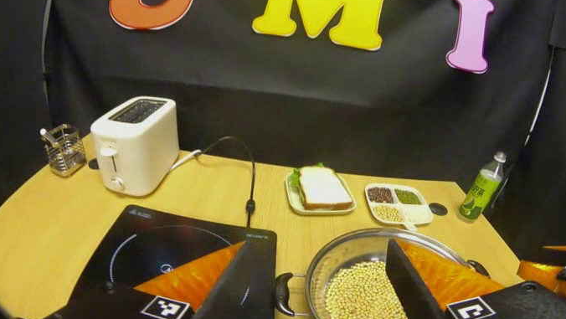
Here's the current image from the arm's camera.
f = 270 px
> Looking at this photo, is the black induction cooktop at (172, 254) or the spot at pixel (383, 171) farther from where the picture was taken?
the spot at pixel (383, 171)
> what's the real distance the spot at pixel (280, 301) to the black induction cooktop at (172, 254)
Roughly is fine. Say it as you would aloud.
sixteen centimetres
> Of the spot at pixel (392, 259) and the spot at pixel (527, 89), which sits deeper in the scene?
the spot at pixel (527, 89)
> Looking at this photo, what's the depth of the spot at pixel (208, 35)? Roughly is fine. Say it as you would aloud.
fifty-eight centimetres
